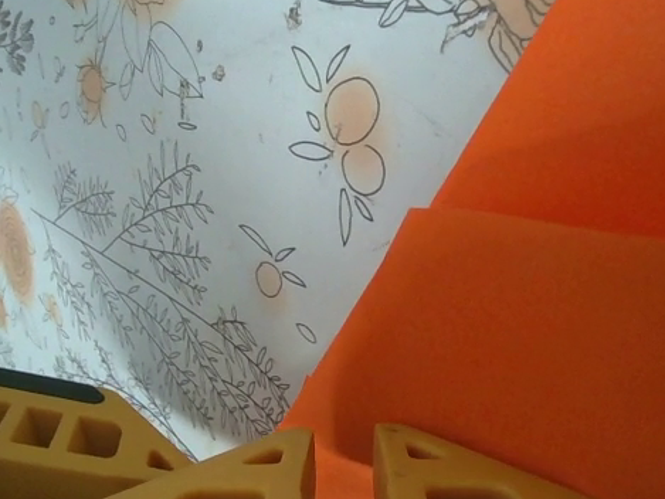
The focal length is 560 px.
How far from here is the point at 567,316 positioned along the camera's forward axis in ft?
0.210

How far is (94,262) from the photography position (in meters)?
0.187

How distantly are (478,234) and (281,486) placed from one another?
4.1 centimetres

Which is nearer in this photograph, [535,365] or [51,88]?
[535,365]

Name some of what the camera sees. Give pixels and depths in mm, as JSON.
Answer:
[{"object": "paper", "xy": [597, 336], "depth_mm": 62}]

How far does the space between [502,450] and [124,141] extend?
12.9cm

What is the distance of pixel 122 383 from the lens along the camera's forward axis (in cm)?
18.8

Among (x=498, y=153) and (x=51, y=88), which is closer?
(x=498, y=153)

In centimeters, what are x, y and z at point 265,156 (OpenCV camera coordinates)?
(-1.3, -1.9, 11.4)

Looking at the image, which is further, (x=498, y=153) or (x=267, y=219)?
(x=267, y=219)

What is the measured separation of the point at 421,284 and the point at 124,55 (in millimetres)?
113

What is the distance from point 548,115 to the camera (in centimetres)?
6.7

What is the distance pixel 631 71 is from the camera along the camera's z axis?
0.061 m

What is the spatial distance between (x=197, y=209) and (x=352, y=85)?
0.188 feet

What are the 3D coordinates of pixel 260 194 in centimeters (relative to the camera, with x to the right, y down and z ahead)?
(-1.5, -1.1, 11.7)

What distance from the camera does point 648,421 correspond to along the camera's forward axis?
60 mm

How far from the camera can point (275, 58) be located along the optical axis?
0.349ft

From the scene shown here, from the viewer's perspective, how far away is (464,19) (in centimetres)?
7.7
